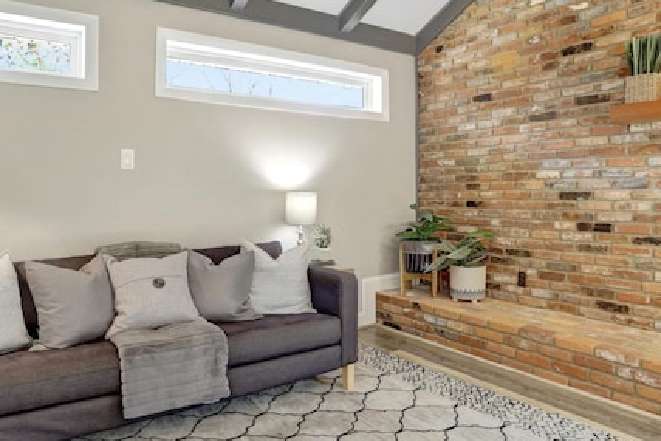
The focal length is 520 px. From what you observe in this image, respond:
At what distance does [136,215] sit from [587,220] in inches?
117

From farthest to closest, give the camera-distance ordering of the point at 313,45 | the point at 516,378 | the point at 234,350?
the point at 313,45 → the point at 516,378 → the point at 234,350

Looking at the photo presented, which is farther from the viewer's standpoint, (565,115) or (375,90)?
(375,90)

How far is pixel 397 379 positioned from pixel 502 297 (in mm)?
1351

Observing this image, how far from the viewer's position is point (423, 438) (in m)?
2.41

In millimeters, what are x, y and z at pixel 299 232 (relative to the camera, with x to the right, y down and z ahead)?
(-237, 91, 3965)

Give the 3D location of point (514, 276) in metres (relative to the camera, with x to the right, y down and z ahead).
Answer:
(1.41, 0.42, 3.97)

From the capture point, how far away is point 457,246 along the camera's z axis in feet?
13.1

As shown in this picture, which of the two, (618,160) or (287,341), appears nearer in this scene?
(287,341)

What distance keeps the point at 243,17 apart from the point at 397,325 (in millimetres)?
2627

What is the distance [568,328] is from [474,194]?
1.38 m

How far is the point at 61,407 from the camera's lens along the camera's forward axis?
2171 millimetres

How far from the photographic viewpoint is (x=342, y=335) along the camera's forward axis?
2933mm

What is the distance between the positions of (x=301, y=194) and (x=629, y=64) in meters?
2.26

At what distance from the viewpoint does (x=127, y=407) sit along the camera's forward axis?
2260 mm

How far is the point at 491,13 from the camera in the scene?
13.2 feet

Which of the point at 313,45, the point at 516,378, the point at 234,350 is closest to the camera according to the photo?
the point at 234,350

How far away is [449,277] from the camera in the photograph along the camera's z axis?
4162 mm

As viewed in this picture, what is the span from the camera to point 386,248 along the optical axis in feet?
14.9

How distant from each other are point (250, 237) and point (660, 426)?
8.63 feet

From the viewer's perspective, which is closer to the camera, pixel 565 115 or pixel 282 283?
pixel 282 283

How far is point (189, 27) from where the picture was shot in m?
3.44

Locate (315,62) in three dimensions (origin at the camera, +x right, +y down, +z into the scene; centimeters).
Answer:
(-12, -126, 405)
